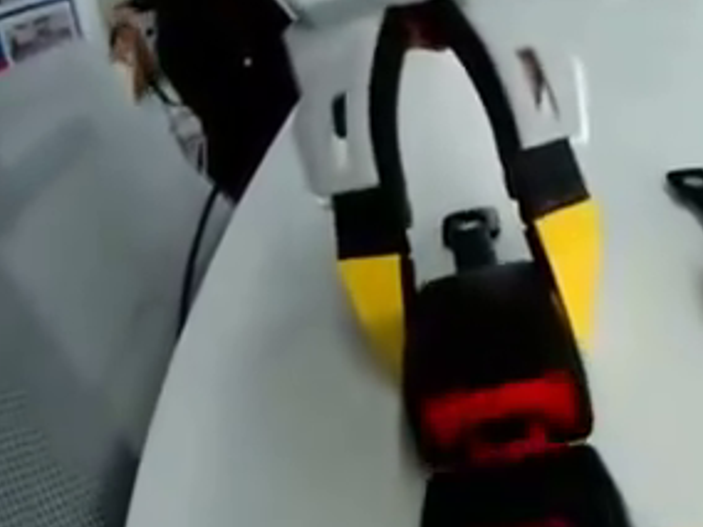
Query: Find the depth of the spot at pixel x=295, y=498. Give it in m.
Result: 0.160 m
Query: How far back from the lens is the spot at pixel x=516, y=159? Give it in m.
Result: 0.160 m
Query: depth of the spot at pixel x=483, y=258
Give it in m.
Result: 0.217 m
